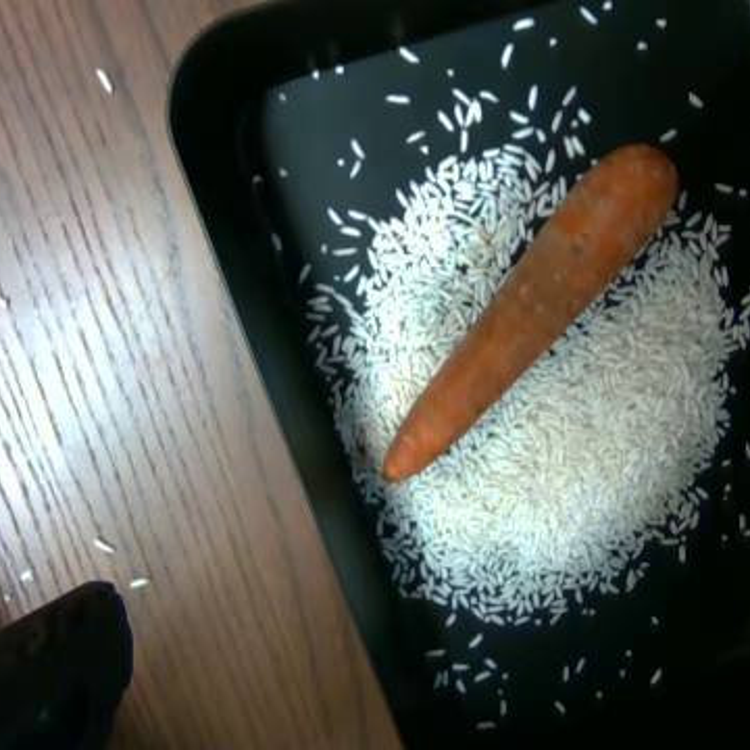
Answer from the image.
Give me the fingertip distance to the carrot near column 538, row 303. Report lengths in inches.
The carrot near column 538, row 303 is located 4.8 inches from the end effector's fingertips.
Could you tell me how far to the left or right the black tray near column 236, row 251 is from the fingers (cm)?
The left-right offset of the black tray near column 236, row 251 with respect to the end effector is 5.6 centimeters to the left.
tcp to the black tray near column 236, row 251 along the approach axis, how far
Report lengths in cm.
Projected onto the approach axis, the distance from the fingertips to the black tray near column 236, row 251 comes to 11.6 centimeters.
